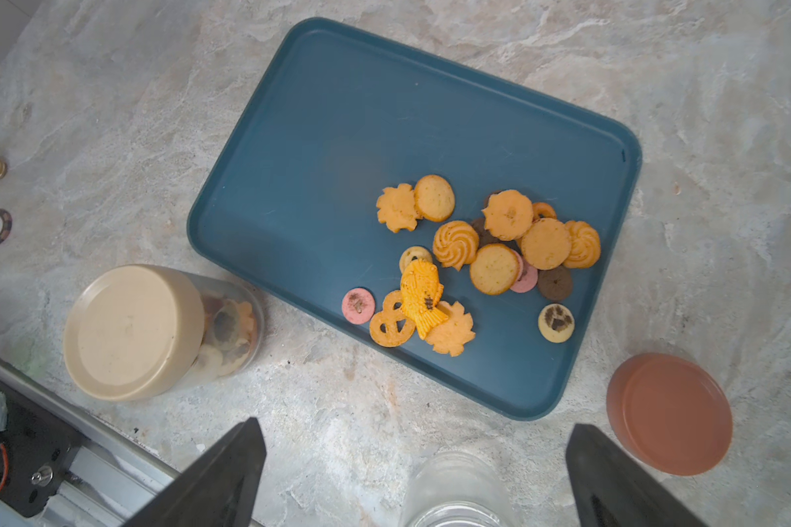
Looking at this image, is the blue tray at (364, 115) too wide for a gripper whose fingers open to 0.2 meters? Return JSON.
Answer:
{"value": true}
Given that the blue tray at (364, 115) won't move, must the terracotta lid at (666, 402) go left or right to reach it? Return JSON.
Answer:
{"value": "left"}
In this photo, which way must the blue tray at (364, 115) travel vertically to reach the terracotta lid: up or down? Return JSON.
Answer:
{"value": "down"}
